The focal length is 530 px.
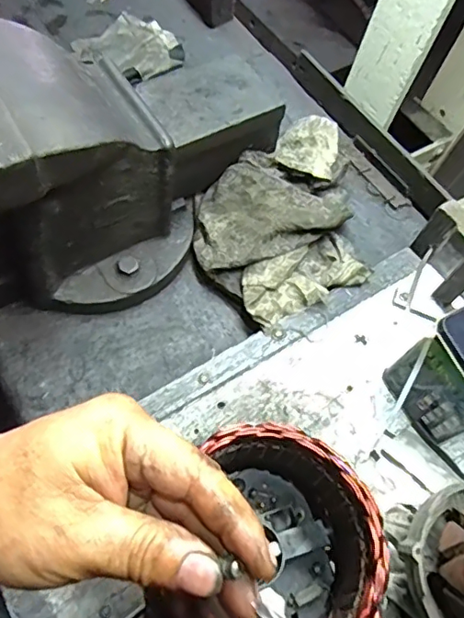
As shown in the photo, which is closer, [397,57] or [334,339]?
[334,339]

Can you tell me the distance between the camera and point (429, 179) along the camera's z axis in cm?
72.2

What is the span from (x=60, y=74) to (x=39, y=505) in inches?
16.18

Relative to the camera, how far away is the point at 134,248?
625 millimetres

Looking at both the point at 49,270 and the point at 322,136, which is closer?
the point at 49,270

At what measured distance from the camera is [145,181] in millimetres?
534

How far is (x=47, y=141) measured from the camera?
39.5 centimetres

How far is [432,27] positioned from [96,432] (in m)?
0.761

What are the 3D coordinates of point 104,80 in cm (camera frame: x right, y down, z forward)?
(-13.5, -24.2, 53.5)

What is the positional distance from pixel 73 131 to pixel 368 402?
405 mm

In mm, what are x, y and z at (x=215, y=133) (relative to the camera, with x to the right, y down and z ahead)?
(-19, -196, 577)

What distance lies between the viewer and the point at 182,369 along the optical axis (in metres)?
0.601

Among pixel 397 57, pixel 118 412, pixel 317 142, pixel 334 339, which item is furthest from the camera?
pixel 397 57

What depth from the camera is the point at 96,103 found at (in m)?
0.475

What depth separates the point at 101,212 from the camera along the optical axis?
0.532 metres

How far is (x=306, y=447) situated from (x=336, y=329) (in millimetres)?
315

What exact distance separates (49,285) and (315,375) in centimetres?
30.9

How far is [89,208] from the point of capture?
0.513m

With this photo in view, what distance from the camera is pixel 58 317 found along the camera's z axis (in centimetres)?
60.1

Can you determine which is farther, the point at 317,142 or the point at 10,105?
the point at 317,142

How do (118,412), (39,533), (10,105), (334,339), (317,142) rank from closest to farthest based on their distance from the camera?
1. (39,533)
2. (118,412)
3. (10,105)
4. (334,339)
5. (317,142)

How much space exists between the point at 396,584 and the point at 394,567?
14 mm

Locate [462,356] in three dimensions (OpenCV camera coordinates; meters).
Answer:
(0.197, 0.040, 0.475)
